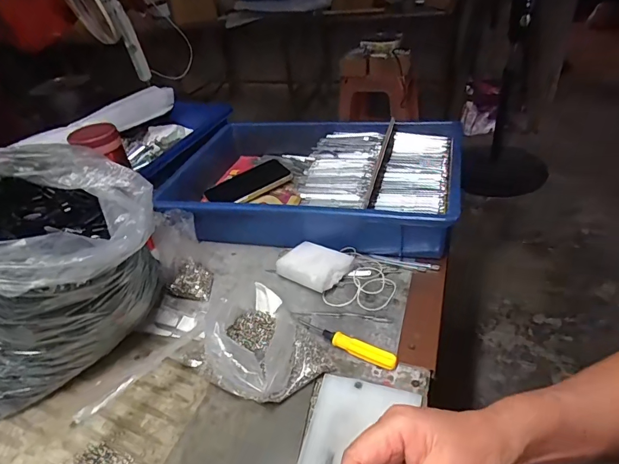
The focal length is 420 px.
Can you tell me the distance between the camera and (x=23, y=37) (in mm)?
1937

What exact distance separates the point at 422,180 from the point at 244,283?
0.28 metres

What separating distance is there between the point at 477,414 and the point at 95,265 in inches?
12.13

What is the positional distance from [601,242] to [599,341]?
15.25 inches

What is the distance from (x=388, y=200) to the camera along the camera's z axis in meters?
0.56

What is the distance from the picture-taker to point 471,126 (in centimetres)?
203.2

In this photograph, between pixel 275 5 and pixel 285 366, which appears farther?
pixel 275 5

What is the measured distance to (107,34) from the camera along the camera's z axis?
165.2cm

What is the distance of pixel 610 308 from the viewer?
1.15 metres

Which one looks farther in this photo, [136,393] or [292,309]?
[292,309]

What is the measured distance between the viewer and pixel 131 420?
407mm

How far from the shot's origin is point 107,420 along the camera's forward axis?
40.8 cm

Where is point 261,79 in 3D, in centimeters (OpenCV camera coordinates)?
(-28.4, -90.1, 247.6)

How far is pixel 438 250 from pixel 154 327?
0.36 m

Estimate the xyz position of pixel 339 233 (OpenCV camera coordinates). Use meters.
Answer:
(0.039, 0.002, 0.550)

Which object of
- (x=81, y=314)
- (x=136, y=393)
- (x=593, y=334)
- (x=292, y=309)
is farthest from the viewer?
(x=593, y=334)

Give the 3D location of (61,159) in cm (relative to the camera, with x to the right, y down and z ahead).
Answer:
(-25.1, -7.3, 42.2)

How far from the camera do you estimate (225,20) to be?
6.584ft

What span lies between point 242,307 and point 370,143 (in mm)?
357

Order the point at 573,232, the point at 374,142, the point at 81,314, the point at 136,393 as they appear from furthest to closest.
the point at 573,232 > the point at 374,142 > the point at 136,393 > the point at 81,314

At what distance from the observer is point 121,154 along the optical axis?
54.6 cm

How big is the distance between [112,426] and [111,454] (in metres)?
0.03

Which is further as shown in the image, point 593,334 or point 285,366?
point 593,334
